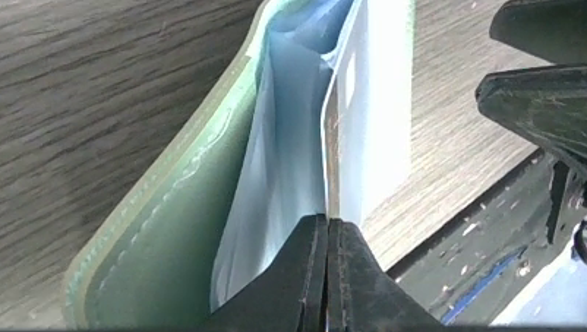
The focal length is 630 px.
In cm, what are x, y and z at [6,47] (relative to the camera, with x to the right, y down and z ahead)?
(-5.6, -2.3, 12.6)

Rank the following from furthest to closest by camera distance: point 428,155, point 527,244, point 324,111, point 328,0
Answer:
point 527,244, point 428,155, point 328,0, point 324,111

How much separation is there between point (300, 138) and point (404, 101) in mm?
90

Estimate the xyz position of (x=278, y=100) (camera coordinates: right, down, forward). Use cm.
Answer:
(-0.3, -1.6, 15.0)

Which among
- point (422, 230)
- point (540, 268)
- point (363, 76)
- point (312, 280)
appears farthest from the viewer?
point (540, 268)

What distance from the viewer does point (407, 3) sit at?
205 millimetres

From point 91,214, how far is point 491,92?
0.355 feet

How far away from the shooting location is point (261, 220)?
156mm

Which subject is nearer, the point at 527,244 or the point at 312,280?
the point at 312,280

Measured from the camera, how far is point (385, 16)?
0.19m

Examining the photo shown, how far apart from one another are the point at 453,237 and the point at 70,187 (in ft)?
0.69

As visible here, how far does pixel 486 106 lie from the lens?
0.570 feet

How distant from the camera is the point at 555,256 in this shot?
43.0 cm

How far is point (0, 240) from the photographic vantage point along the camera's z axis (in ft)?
0.47

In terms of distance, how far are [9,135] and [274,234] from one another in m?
0.06

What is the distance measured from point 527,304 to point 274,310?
0.40 meters

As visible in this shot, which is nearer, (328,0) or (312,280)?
(312,280)

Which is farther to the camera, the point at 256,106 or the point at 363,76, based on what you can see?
the point at 363,76

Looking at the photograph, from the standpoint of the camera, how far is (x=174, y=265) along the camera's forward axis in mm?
152

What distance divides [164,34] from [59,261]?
0.195ft

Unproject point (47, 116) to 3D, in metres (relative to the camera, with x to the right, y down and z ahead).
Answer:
(-0.052, -0.011, 0.137)

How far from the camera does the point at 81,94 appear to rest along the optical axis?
141 mm

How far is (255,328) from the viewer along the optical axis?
8.2 centimetres
